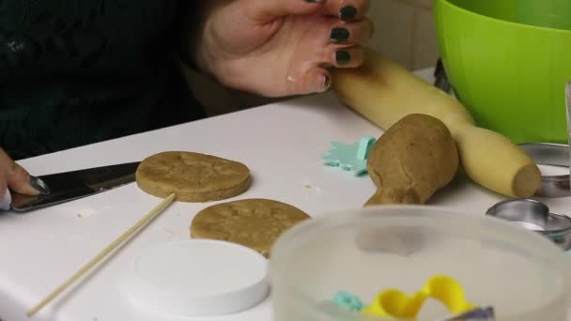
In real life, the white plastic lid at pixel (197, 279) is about 100 mm long.
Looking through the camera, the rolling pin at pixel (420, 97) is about 1261 mm away.
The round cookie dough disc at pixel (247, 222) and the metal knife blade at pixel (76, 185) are 168 mm apart.
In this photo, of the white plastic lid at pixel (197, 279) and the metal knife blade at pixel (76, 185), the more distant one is the metal knife blade.
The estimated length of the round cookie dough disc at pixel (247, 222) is 94 mm.
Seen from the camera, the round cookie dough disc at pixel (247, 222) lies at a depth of 1073 mm.
